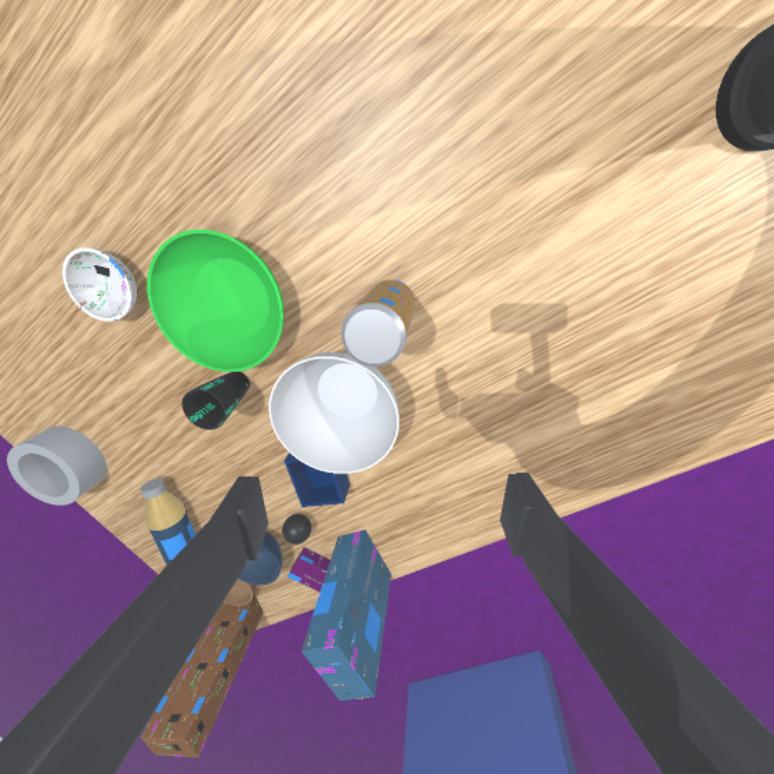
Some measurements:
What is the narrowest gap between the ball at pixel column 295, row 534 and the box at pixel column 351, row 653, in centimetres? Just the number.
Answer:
4.1
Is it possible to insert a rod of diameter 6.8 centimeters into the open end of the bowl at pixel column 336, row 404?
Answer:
Yes.
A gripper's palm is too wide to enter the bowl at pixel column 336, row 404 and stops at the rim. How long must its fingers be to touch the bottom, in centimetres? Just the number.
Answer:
7.0
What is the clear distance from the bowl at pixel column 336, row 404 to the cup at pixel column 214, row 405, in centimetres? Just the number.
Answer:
4.9
